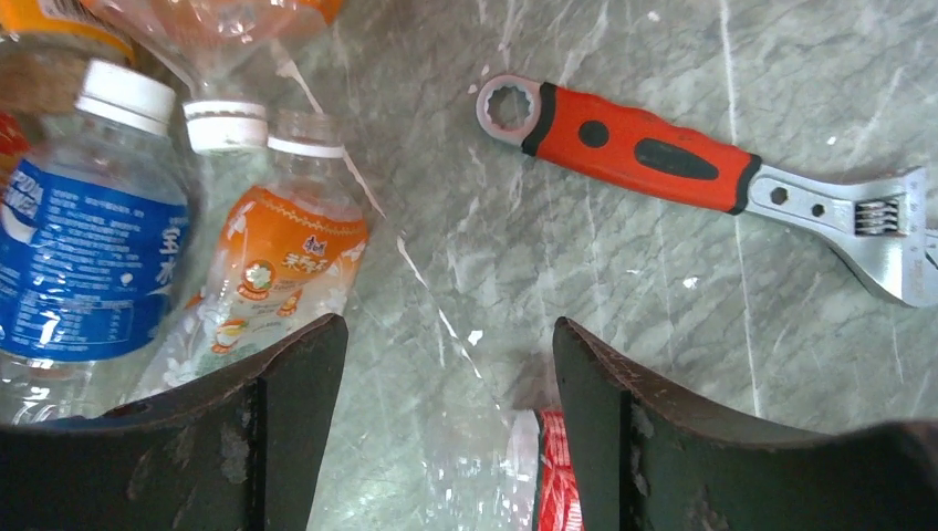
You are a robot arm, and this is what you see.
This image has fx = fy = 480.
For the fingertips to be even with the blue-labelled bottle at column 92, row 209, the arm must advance 4.7 cm.
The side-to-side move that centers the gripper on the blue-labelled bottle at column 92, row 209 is 13.5 cm left.
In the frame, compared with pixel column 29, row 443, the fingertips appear higher.
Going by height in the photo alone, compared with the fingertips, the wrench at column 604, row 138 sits higher.
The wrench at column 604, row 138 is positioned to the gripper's right.
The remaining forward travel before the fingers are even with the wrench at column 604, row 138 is 10.4 cm.
